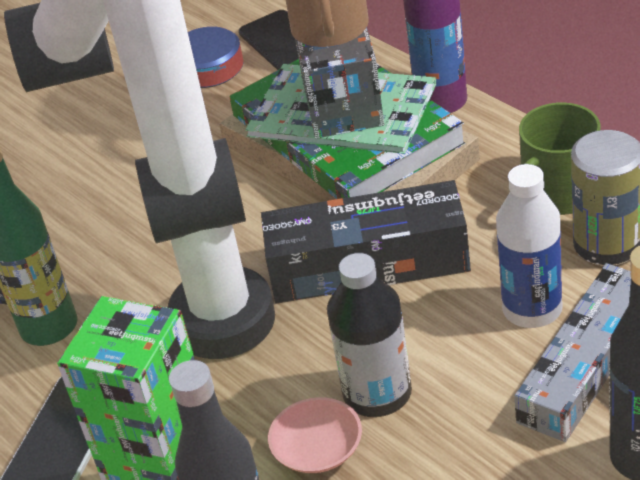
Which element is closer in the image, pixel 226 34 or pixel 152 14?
pixel 152 14

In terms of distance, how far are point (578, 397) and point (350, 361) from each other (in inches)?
7.81

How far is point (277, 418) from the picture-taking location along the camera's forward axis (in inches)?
50.23

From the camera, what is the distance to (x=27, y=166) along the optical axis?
5.358ft

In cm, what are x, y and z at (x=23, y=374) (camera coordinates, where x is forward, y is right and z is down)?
(138.8, -28.7, 13.0)

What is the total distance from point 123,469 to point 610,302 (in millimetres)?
464

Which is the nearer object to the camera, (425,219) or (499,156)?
(425,219)

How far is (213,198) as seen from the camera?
49.33 inches

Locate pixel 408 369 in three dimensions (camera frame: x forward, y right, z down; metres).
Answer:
(1.284, 0.079, 0.116)

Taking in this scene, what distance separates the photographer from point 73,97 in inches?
67.79

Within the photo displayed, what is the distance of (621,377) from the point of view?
1.126 m

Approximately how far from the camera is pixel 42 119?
5.568ft

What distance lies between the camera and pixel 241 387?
133.7 centimetres

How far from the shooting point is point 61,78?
131.5cm

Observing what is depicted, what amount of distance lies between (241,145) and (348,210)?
0.739ft

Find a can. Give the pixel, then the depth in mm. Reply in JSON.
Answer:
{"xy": [215, 55], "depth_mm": 1685}

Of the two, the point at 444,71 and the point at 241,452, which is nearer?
the point at 241,452

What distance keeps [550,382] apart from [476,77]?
5.026 ft
